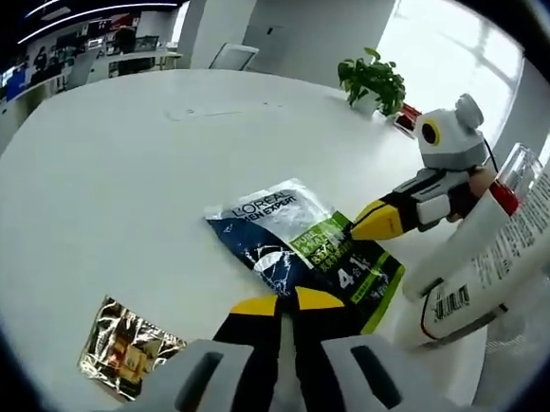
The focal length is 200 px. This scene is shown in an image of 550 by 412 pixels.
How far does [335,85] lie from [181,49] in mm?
2095

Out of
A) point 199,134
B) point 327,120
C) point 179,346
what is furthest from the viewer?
point 327,120

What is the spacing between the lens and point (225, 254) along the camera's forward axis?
5.52 inches

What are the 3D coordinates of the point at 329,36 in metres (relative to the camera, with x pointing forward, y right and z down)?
(1.807, 0.671, -2.167)

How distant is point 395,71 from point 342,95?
1.287m

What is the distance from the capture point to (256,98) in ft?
1.539

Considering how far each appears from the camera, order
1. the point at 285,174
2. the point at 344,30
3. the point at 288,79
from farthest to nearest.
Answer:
the point at 344,30
the point at 288,79
the point at 285,174

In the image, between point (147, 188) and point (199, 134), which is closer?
point (147, 188)

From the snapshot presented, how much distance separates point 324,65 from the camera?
2.055 metres

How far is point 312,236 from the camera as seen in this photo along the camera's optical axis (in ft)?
0.524

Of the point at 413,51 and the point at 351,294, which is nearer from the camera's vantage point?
the point at 351,294

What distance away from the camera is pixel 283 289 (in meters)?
0.122

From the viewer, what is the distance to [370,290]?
5.32 inches

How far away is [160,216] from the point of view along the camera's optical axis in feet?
0.479

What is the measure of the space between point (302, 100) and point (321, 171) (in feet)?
1.460

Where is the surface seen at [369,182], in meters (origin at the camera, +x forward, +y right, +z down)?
(0.285, 0.146, -0.036)

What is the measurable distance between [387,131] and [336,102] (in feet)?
0.857

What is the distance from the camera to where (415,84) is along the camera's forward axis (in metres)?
1.503

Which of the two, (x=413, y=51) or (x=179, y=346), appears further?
(x=413, y=51)

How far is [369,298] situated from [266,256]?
0.283 ft

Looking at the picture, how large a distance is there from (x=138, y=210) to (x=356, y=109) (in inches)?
37.62

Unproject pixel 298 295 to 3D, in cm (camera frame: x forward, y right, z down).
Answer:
(9.4, 1.1, 4.5)

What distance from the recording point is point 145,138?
21.7cm
